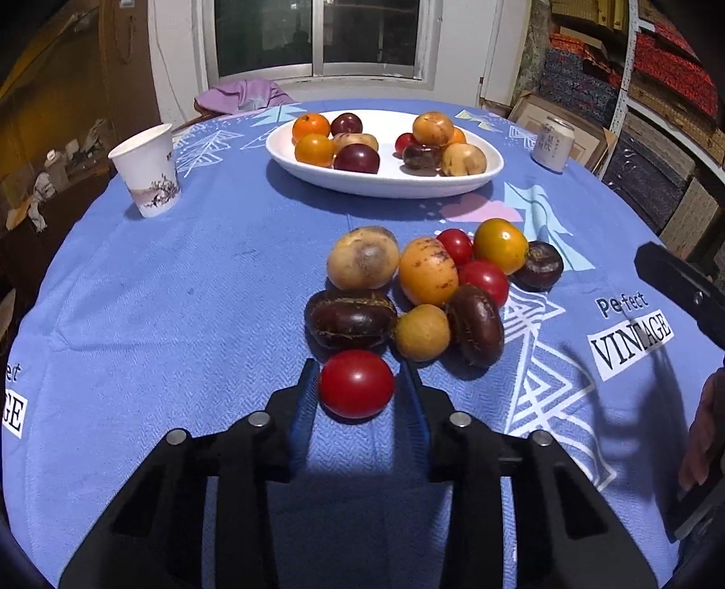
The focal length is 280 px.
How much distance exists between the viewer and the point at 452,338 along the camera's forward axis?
129 millimetres

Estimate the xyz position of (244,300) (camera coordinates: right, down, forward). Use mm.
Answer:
(-69, 1, 159)

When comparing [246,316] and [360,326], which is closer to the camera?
[360,326]

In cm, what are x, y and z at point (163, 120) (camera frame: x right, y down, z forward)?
(-96.3, -88.1, 91.1)

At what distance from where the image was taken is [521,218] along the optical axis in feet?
0.766

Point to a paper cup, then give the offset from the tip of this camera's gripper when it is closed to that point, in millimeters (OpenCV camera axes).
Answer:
[150,177], offset (-199, -151, 63)

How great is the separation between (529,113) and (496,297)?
1.596 m

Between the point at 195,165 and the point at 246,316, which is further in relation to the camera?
the point at 195,165

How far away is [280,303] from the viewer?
15.9 centimetres

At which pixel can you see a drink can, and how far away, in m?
(553, 142), 0.314 m

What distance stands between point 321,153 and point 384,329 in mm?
185

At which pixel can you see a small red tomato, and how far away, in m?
(356, 385), 0.104 m

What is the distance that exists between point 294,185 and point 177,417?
0.222 metres

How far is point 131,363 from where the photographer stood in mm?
124

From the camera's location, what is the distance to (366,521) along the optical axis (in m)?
0.088

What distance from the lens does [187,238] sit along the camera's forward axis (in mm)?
198

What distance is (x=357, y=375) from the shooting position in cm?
10.5

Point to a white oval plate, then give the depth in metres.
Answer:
(385,183), 0.186 metres

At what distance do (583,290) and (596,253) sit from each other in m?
0.084

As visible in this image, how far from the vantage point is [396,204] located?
23.1 centimetres

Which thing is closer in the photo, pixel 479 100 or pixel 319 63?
pixel 319 63
